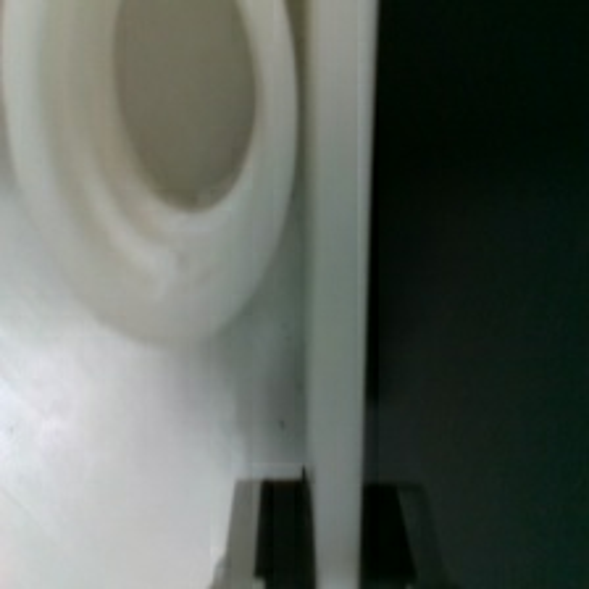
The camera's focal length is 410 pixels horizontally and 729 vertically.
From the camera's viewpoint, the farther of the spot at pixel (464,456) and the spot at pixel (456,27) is the spot at pixel (464,456).
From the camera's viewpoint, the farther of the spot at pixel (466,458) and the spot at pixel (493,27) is the spot at pixel (466,458).
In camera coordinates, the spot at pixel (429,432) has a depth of 12 centimetres.
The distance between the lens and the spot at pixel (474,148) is 11 centimetres.
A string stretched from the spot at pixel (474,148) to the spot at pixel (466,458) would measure 5 centimetres.
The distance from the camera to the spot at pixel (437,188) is 11 centimetres.
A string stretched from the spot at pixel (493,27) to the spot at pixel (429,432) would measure 6 centimetres.
